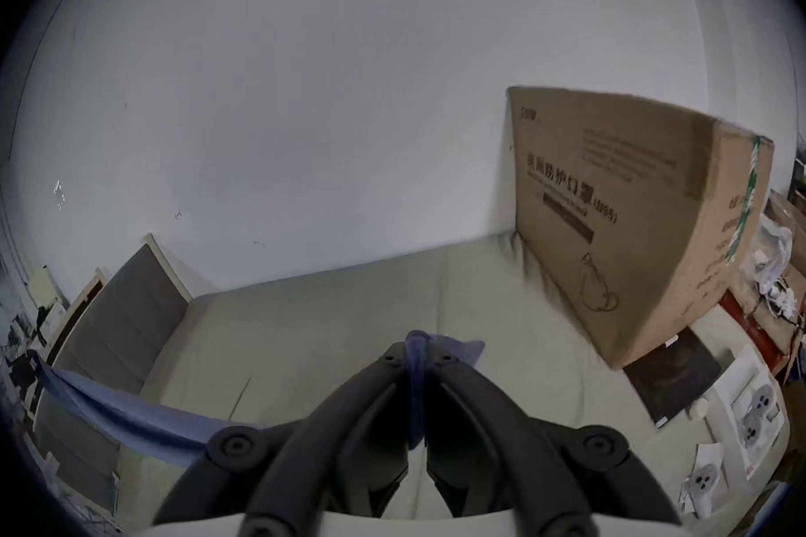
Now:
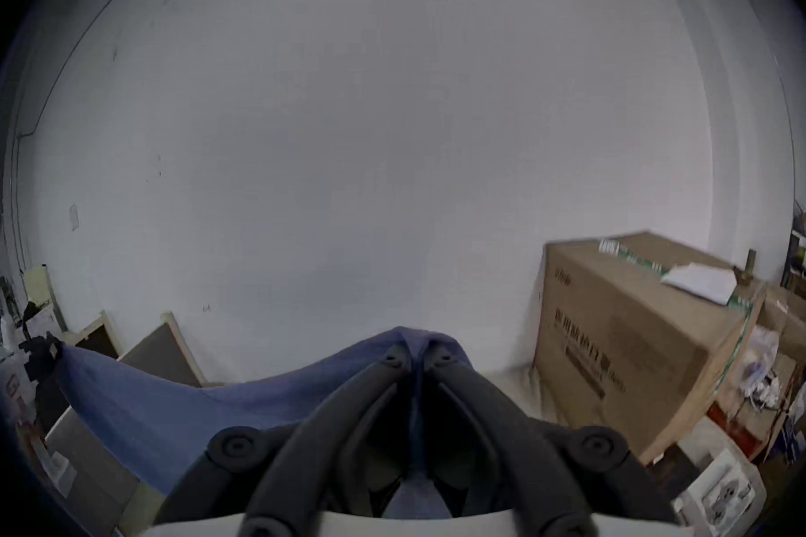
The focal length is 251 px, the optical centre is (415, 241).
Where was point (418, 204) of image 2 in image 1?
[363, 51]
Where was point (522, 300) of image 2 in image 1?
[491, 153]
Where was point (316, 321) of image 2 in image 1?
[275, 192]
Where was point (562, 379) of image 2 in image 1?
[543, 236]
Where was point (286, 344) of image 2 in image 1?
[251, 226]
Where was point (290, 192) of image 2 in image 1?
[242, 66]
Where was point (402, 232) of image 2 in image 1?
[350, 80]
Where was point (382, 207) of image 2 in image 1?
[327, 59]
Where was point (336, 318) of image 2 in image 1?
[293, 185]
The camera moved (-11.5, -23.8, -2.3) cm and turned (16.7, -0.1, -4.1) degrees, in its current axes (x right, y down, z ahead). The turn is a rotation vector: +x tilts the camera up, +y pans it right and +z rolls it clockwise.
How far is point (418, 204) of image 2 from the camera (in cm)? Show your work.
Same point in image 1: (363, 51)
Lens distortion: too large to triangulate
Depth by eye ≈ 69.0 cm
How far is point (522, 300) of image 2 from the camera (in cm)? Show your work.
Same point in image 1: (491, 153)
Lens distortion: too large to triangulate
Depth by eye ≈ 80.0 cm
